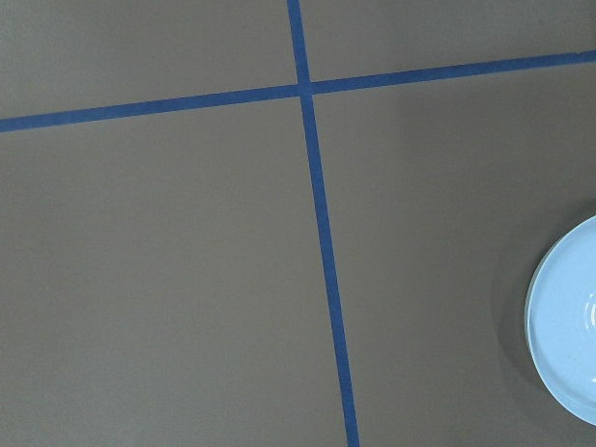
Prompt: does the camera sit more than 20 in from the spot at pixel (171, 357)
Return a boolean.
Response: False

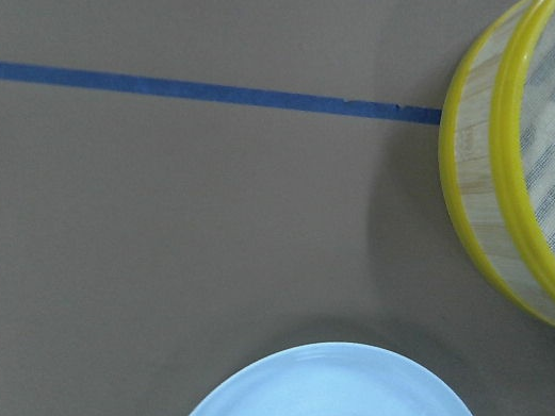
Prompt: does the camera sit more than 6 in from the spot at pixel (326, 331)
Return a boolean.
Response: True

